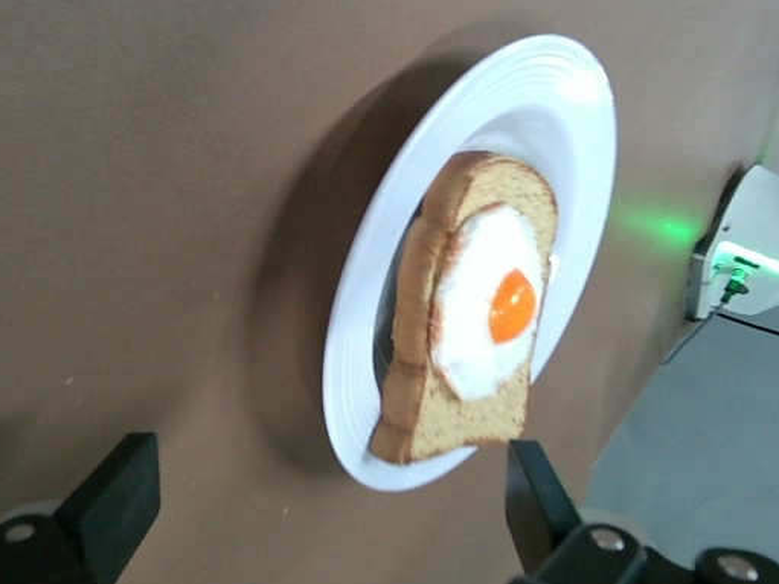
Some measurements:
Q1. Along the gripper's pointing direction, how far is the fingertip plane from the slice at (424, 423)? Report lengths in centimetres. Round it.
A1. It's 8 cm.

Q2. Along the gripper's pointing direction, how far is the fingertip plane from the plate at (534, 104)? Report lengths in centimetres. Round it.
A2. It's 10 cm.

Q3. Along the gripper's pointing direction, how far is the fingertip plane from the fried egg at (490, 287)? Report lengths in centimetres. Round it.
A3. It's 9 cm.

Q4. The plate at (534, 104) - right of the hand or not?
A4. Yes.

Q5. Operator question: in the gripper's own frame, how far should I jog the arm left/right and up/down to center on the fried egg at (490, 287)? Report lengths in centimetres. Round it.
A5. Shift 6 cm to the right and 4 cm up.

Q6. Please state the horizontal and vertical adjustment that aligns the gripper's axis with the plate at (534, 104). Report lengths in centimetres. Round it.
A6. The in-plane displacement from the gripper axis to the plate at (534, 104) amounts to 8 cm to the right and 12 cm up.

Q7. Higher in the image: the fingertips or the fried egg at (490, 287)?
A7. The fried egg at (490, 287) is higher in the image.

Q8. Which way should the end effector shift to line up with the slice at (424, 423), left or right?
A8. Right, as far as I can tell.

